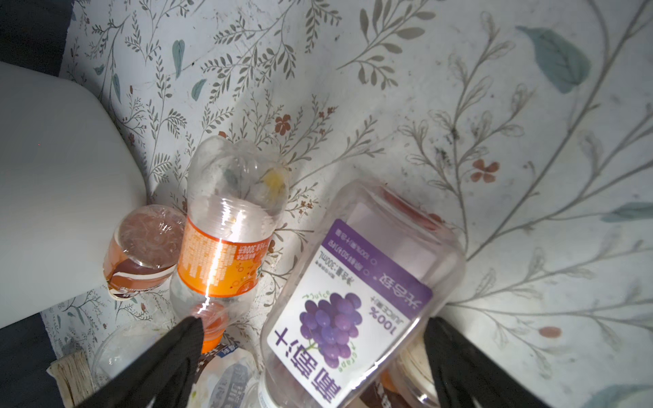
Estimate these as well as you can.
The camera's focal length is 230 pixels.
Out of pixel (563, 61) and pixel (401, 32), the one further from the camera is pixel (401, 32).
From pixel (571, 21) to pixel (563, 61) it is fourteen millimetres.
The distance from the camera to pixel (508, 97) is one hundred eight millimetres.
